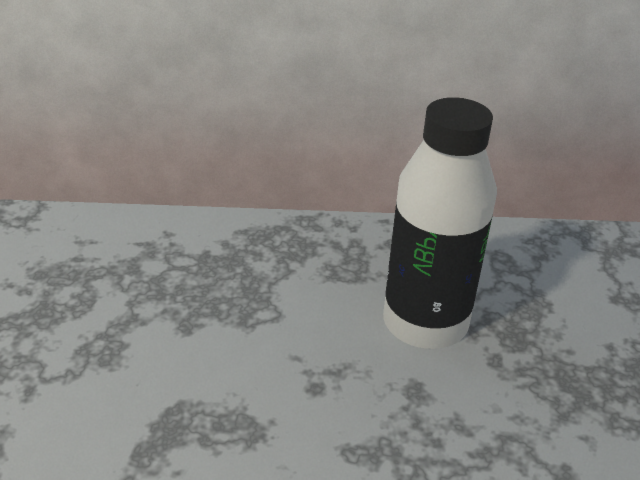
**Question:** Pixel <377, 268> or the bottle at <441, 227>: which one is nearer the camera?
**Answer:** bottle at <441, 227>

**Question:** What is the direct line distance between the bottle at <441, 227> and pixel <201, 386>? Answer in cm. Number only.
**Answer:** 14.1

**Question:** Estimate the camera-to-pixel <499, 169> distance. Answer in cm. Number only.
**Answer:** 59.9

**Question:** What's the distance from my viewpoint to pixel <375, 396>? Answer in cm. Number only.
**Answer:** 40.8

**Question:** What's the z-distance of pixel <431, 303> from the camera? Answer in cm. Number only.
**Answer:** 41.5

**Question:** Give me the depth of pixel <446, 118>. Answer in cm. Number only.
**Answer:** 37.0

